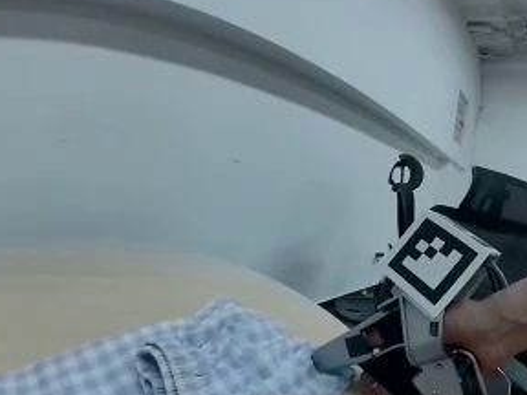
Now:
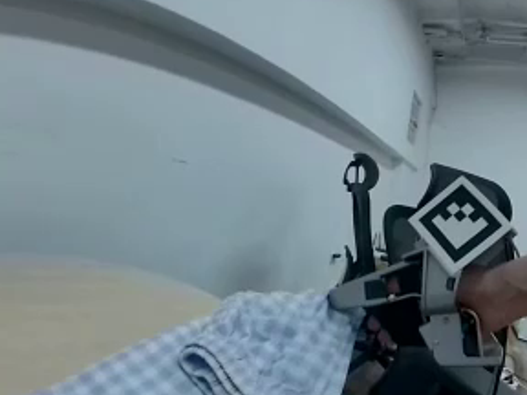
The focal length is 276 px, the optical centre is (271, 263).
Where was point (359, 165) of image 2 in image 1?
[404, 166]
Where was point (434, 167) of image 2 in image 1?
[475, 170]
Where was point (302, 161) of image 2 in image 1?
[349, 161]
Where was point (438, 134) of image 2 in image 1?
[485, 133]
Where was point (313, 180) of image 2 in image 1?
[360, 179]
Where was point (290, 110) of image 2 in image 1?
[337, 112]
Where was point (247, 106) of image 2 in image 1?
[297, 109]
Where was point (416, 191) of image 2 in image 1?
[459, 192]
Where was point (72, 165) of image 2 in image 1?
[139, 163]
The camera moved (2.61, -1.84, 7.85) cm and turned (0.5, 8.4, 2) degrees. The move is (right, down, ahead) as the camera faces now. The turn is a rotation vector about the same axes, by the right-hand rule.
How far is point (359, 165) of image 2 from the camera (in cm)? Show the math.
Same point in image 1: (404, 166)
Lens distortion: too large to triangulate
Depth by eye ≈ 122.8 cm
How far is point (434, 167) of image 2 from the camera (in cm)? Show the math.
Same point in image 1: (475, 170)
Lens distortion: too large to triangulate
Depth by eye ≈ 72.2 cm
